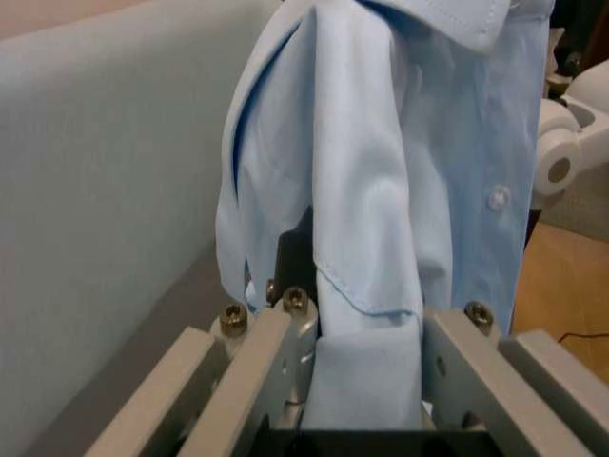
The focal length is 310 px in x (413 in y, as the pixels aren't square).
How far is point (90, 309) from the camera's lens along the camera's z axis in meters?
0.528

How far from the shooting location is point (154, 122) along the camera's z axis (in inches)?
22.45

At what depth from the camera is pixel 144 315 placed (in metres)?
0.619

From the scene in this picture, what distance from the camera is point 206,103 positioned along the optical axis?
26.07 inches

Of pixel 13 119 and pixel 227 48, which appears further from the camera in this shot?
pixel 227 48

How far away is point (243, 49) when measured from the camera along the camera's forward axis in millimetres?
715

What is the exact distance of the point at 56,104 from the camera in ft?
1.442

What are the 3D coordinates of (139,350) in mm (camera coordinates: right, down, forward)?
(-307, 170, 579)

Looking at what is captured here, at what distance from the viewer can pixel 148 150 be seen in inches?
22.44

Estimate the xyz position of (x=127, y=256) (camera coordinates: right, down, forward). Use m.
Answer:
(-0.323, 0.036, 0.569)

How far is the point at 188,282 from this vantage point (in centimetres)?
66.3

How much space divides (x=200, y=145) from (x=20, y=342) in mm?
391

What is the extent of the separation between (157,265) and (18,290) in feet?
0.724

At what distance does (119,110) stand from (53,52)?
0.099 metres

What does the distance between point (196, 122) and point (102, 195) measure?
218 mm

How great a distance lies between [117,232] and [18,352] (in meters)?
0.184

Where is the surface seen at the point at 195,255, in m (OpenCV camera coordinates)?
(-0.245, 0.043, 0.710)

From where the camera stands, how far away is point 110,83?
0.496 meters

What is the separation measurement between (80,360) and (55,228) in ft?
0.594

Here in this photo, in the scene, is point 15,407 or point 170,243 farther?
point 170,243

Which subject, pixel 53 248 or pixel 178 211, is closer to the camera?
pixel 53 248
